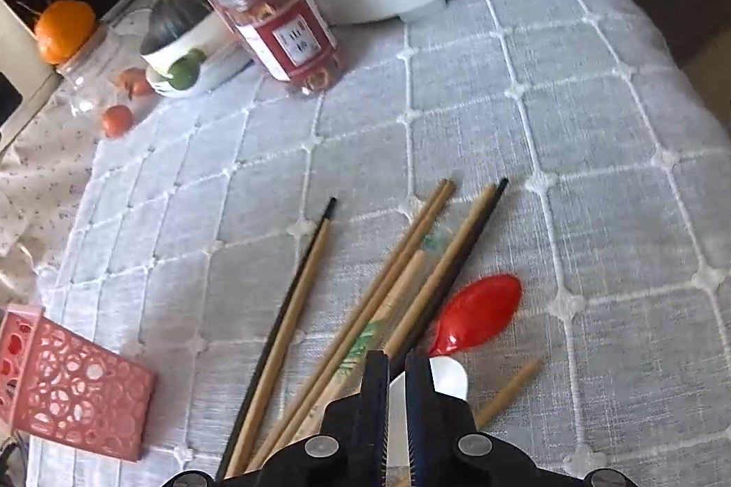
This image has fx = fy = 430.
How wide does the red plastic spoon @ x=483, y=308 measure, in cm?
2.6 cm
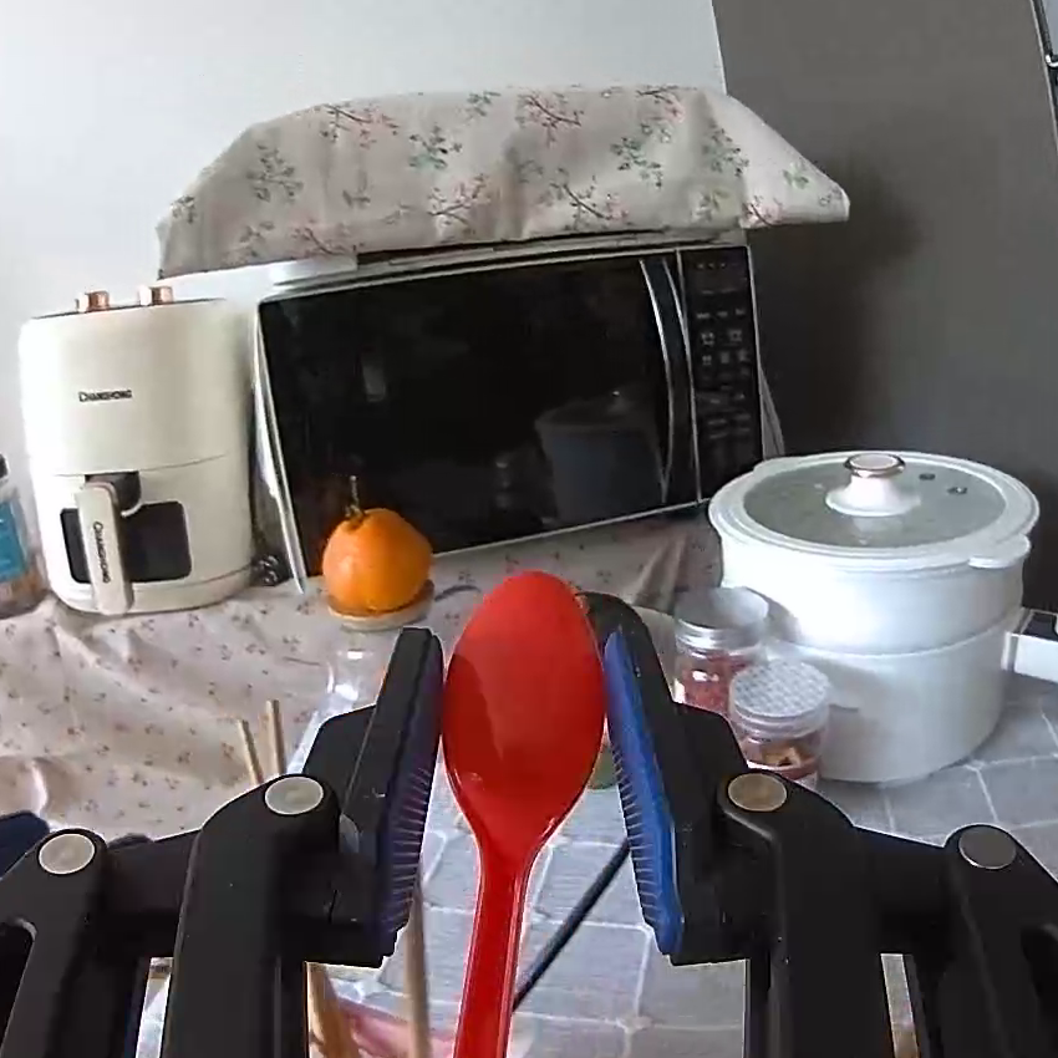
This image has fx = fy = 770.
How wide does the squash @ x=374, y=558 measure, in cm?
7.6 cm
